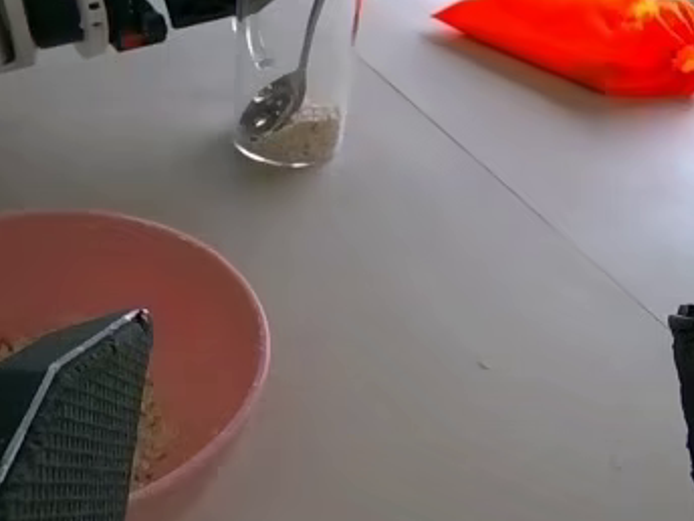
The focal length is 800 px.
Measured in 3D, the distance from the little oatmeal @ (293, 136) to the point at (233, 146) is 4.0 cm.
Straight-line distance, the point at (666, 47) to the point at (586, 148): 13.3 cm.
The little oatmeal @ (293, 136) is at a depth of 43.4 cm.
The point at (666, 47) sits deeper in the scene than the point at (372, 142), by 9.9 cm.
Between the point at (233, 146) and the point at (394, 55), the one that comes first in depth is the point at (233, 146).
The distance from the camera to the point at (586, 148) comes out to 50.7 cm.
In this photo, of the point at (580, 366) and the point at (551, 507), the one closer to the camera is the point at (551, 507).
